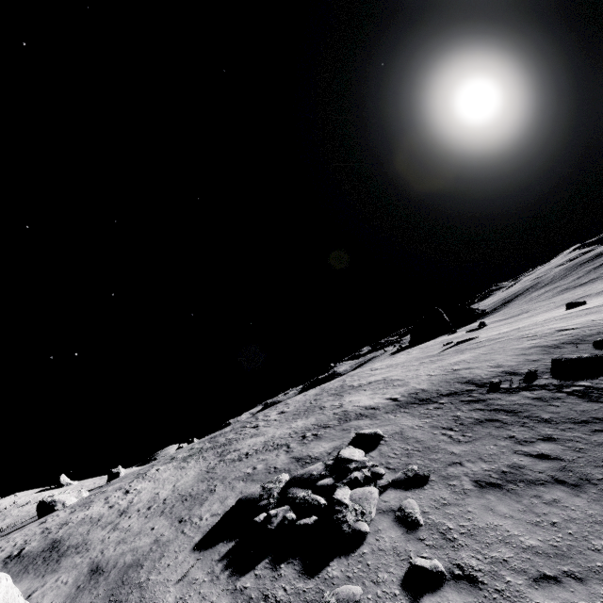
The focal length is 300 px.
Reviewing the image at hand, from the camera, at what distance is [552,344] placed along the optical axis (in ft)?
57.2

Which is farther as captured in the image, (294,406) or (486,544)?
(294,406)

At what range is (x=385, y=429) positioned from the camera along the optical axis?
44.9 feet

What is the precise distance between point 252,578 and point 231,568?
0.86 meters

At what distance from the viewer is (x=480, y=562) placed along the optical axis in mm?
6105

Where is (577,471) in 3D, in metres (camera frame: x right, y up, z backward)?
(7.11, -4.38, -7.77)

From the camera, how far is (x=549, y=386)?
12812mm

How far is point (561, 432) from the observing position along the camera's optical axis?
952 centimetres

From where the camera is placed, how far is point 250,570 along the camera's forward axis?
7652mm

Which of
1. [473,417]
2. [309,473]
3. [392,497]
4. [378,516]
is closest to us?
[378,516]

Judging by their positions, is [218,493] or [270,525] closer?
[270,525]

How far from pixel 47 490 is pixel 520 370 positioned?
8605cm

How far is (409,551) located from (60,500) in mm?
27561

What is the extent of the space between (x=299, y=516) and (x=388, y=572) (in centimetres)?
342

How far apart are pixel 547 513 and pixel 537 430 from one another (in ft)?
13.1

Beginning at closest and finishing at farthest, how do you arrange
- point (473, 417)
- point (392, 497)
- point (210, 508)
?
point (392, 497) → point (210, 508) → point (473, 417)

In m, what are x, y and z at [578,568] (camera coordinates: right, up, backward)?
(5.05, -4.86, -5.49)

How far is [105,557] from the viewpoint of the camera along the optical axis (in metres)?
10.5

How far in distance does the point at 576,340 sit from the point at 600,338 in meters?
1.37

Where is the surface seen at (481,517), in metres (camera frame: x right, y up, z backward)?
(4.32, -5.18, -7.22)

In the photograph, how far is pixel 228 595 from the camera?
23.2 feet

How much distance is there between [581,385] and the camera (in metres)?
12.0

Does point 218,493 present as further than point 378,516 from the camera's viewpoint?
Yes
